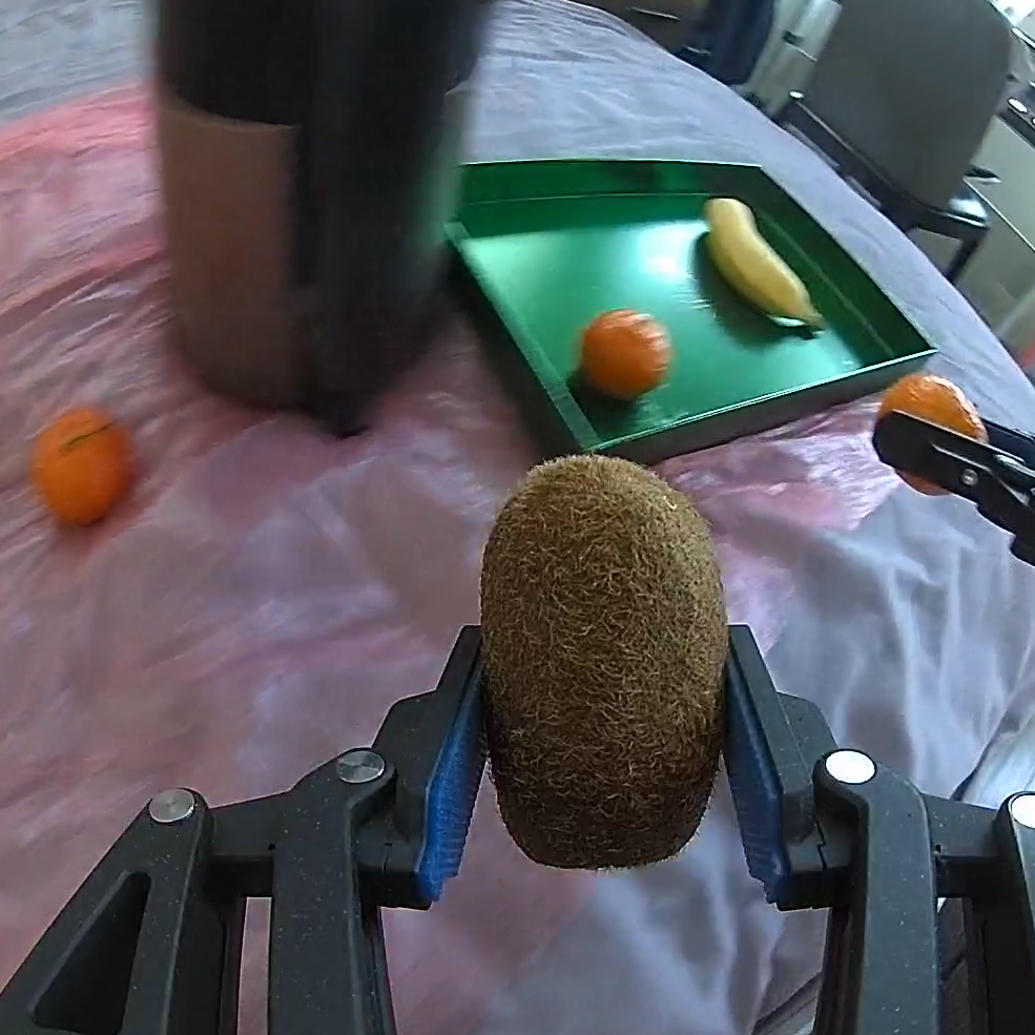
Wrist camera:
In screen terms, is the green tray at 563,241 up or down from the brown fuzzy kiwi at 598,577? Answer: up
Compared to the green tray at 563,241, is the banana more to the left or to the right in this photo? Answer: right
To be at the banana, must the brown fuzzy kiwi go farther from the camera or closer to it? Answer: farther
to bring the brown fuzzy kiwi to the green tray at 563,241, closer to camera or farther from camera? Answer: farther
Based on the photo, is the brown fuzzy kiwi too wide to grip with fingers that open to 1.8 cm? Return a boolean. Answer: true
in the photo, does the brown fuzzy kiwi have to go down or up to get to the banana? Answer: up
